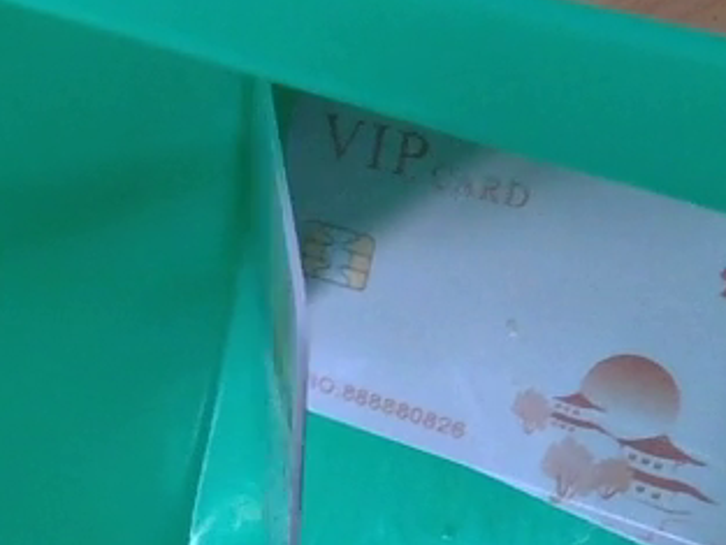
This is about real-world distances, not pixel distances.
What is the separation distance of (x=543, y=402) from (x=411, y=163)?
39 mm

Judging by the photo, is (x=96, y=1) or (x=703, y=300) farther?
(x=703, y=300)

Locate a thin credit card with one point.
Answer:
[288, 390]

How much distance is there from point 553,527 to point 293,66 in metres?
0.11

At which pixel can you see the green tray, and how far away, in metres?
[28, 369], 0.109 metres

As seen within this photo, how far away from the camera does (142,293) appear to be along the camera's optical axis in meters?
0.13

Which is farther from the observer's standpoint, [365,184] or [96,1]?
[365,184]

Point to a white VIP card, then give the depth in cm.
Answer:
(587, 376), 12.9 cm

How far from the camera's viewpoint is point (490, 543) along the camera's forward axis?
0.15 meters

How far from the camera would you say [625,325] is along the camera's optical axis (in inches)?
4.93

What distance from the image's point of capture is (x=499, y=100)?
6.2 cm

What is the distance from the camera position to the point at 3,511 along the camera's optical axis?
114 millimetres

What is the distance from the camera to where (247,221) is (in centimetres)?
15.2

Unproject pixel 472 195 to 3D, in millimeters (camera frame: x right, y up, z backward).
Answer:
(15, 10, -128)

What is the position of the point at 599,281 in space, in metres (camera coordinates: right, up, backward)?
(0.031, -0.001, -0.125)

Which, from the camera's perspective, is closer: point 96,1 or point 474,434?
point 96,1

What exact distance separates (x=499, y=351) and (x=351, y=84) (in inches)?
2.91

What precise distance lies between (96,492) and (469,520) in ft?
0.20

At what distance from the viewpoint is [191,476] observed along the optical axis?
0.17 m

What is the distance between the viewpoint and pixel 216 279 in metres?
0.15
